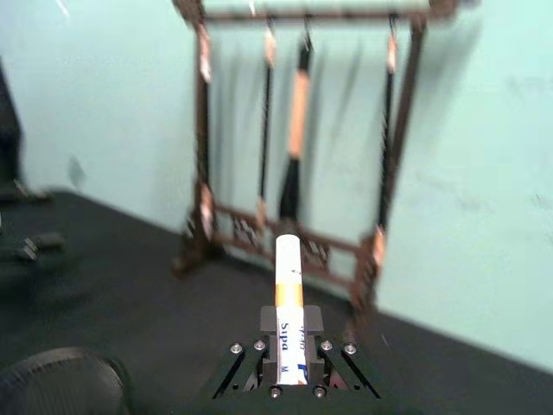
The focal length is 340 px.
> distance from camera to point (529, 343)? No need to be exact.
Around 36 cm.
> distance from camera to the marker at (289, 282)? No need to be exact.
Around 17 cm.
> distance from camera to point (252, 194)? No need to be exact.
Around 50 cm.
